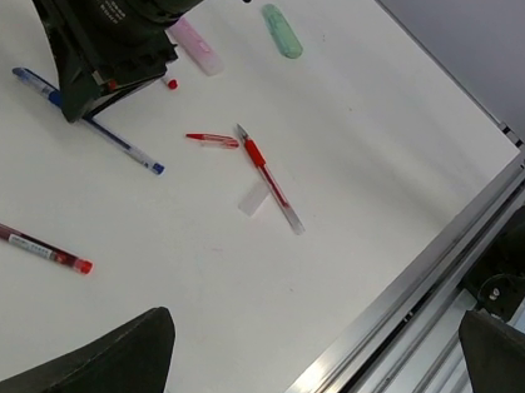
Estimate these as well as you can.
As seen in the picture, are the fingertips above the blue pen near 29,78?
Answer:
No
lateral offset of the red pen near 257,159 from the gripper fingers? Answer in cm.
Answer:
7.1 cm to the left
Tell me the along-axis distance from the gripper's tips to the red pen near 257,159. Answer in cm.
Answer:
31.5 cm
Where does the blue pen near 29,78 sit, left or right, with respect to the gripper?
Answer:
Left
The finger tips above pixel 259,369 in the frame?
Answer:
Yes
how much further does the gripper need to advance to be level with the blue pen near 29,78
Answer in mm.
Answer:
308 mm
